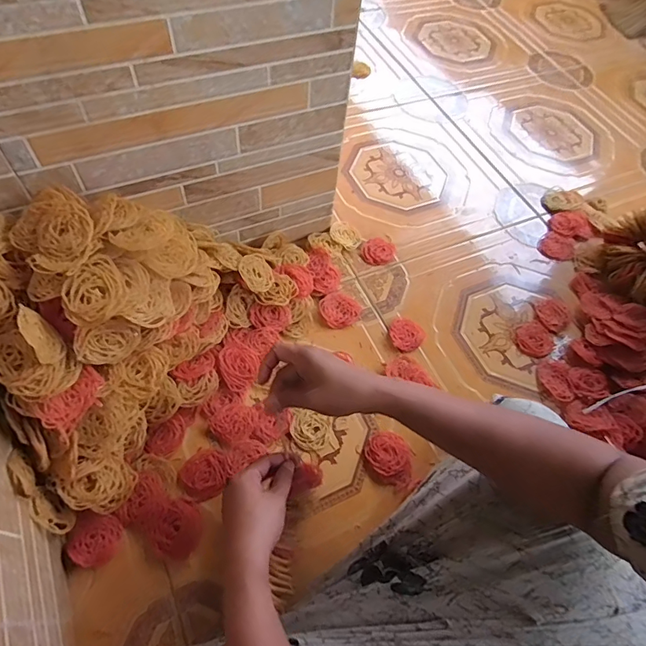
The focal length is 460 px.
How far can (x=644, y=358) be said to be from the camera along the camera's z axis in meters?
0.666

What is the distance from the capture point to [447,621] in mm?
427

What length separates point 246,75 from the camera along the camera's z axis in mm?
514

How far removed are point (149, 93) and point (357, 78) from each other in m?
0.763

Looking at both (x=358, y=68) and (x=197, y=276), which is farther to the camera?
(x=358, y=68)

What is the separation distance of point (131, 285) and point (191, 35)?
256 millimetres

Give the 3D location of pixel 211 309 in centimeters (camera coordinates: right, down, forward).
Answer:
(-15.8, -1.9, 64.9)

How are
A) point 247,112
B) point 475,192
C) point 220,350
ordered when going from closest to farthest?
point 247,112 < point 220,350 < point 475,192

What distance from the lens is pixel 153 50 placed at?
45.1 centimetres

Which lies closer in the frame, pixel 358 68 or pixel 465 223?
pixel 465 223

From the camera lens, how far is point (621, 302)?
744 mm

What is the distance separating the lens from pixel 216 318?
0.649 metres

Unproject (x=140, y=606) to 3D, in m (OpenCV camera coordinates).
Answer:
(-0.200, 0.311, 0.500)

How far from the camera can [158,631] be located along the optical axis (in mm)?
493

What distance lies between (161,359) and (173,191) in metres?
0.234

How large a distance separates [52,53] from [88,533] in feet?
1.641

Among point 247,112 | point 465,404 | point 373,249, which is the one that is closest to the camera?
point 465,404

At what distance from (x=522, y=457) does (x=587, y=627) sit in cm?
15.8

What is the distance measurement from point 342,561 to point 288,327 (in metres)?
0.330

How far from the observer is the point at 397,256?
0.794 meters

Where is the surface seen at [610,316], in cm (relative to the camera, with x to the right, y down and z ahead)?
(45.6, -1.1, 72.2)

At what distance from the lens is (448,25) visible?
1.246m

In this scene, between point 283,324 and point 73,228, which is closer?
point 73,228
